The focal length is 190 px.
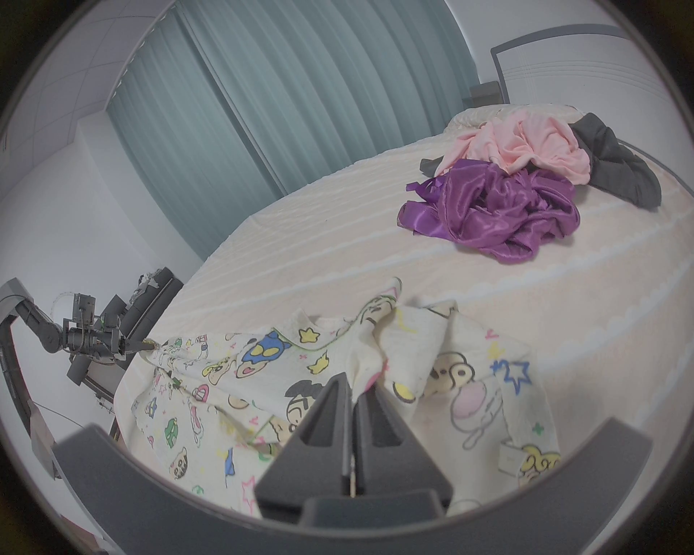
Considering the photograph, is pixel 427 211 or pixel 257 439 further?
pixel 427 211

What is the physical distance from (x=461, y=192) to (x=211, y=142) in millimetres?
1930

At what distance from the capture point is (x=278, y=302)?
0.878 feet

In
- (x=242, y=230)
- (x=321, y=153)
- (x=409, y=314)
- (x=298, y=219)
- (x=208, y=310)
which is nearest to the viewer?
(x=409, y=314)

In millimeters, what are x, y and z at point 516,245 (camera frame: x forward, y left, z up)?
(146, -171, 33)

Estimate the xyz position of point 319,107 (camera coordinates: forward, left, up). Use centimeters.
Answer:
(101.0, 18.8, 118.1)

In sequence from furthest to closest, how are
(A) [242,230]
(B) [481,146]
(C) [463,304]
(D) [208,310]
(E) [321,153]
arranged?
(E) [321,153]
(A) [242,230]
(D) [208,310]
(B) [481,146]
(C) [463,304]

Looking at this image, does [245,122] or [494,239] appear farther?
[245,122]

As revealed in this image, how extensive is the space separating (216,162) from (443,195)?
6.253 ft

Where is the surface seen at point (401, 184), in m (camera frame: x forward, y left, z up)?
(0.418, -0.135, 0.228)

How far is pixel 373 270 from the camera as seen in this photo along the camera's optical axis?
0.763 ft

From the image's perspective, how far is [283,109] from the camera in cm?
102.4

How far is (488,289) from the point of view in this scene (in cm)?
14.5

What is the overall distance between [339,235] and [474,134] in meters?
0.325

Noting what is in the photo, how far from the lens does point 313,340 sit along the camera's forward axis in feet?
0.543

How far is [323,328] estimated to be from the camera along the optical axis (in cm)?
17.4

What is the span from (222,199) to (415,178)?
6.059 ft

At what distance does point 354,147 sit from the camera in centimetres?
118.8

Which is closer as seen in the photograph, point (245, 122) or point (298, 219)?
point (298, 219)

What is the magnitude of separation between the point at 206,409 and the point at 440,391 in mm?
231

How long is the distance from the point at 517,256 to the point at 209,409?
1.157ft

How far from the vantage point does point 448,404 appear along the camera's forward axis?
10.0cm

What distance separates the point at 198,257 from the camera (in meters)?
2.087
